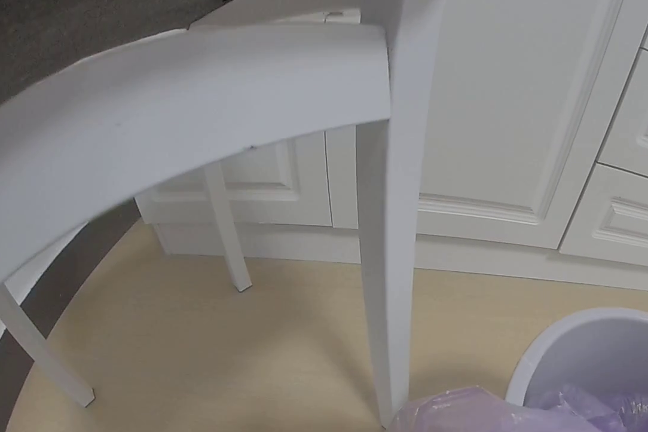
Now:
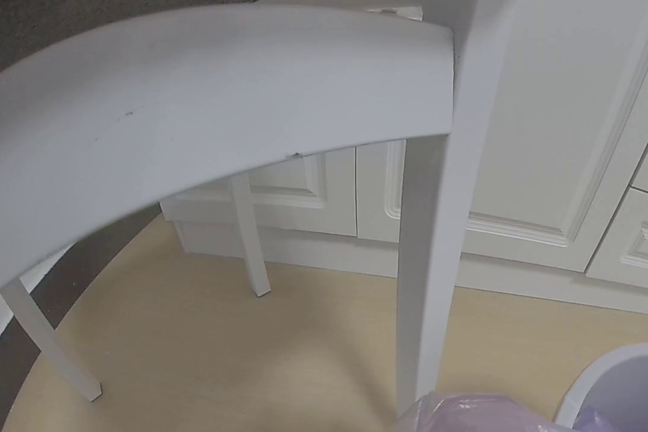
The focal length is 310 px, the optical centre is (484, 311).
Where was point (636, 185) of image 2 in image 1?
[603, 161]
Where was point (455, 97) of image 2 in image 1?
[392, 85]
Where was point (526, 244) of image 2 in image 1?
[498, 224]
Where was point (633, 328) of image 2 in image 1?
[610, 302]
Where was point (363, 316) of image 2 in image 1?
[343, 304]
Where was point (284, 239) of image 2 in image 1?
[262, 233]
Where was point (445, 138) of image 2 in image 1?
[386, 124]
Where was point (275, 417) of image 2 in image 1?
[262, 405]
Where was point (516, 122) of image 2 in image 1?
[479, 105]
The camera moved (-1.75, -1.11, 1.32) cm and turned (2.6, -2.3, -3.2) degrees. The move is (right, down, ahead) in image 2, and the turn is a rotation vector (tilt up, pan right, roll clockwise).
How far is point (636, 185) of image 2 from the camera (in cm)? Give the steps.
In image 1: (603, 161)
Lens distortion: too large to triangulate
Depth ≈ 42.8 cm
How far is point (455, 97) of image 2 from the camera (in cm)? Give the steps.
In image 1: (392, 85)
Lens distortion: too large to triangulate
Depth ≈ 9.9 cm
